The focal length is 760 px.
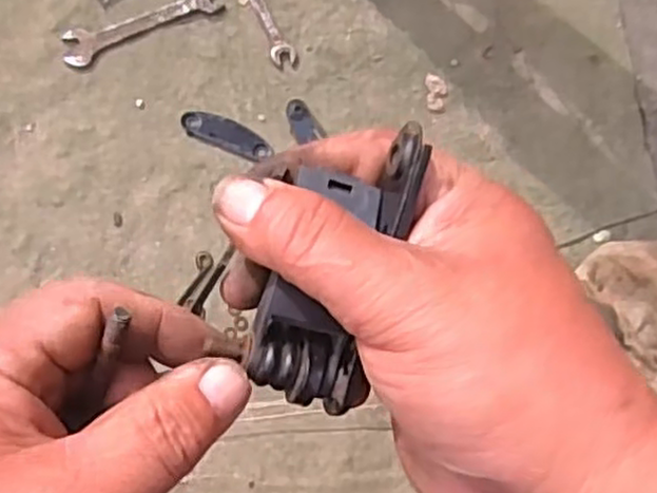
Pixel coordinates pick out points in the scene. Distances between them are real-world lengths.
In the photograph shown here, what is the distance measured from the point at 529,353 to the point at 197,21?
565 mm

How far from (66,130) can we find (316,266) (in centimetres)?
52.5

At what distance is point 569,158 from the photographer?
2.437 feet

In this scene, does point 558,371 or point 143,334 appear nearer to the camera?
point 558,371

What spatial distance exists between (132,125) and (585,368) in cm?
54.4

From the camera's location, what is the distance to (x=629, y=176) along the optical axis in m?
0.754

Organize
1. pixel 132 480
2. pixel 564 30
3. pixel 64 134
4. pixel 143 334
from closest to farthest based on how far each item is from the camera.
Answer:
pixel 132 480 < pixel 143 334 < pixel 64 134 < pixel 564 30

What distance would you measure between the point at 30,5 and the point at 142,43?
0.342 ft

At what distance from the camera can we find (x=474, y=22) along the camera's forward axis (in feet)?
2.413

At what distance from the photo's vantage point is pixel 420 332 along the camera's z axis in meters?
0.188

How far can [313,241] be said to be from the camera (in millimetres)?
195

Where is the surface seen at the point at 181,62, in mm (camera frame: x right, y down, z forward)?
(-132, -164, 672)

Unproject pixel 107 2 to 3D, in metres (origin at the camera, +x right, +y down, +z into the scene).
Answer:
(-0.198, -0.217, 0.662)

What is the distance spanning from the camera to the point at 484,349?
186 mm

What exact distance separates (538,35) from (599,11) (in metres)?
0.068

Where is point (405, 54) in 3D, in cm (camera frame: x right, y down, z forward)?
(6.8, -17.6, 71.9)

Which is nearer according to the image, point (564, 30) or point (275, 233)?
point (275, 233)

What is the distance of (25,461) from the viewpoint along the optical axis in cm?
17.3

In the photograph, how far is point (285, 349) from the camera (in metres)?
0.218

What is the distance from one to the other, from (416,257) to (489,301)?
0.021 metres

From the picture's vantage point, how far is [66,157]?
0.653 metres

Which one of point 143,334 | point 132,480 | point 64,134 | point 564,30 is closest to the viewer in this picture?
point 132,480
